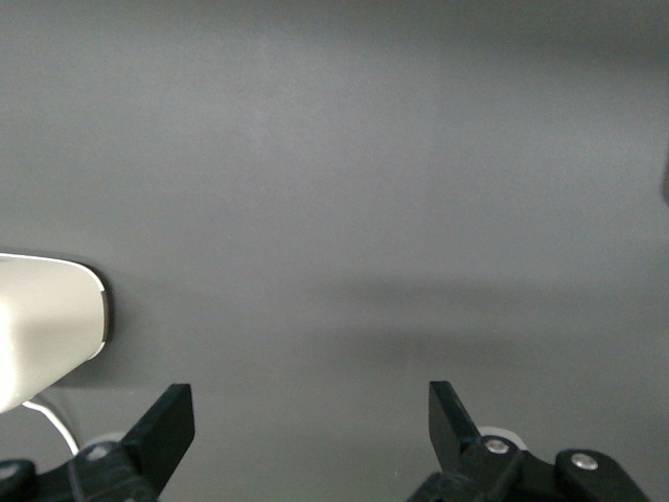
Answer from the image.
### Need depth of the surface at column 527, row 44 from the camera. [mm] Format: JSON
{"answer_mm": 471}

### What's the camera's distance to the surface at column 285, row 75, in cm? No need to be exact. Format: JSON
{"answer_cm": 48}

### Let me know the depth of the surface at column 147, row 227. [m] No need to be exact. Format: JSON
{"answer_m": 0.51}

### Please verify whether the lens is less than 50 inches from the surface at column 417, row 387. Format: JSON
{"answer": true}

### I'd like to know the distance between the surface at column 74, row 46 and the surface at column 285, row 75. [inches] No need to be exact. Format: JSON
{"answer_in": 10}

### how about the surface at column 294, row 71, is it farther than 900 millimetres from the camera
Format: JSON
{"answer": false}

